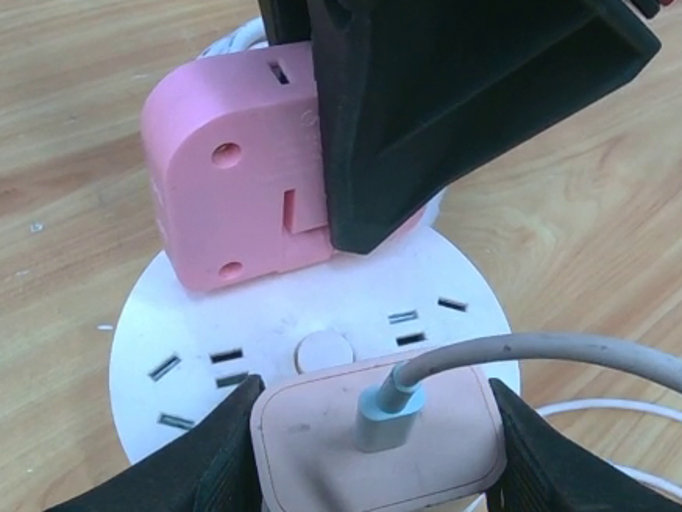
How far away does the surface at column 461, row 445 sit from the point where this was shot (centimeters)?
~11.0 centimeters
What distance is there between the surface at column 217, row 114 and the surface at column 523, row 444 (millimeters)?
~77 millimeters
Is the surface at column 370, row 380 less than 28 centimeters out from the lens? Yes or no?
yes
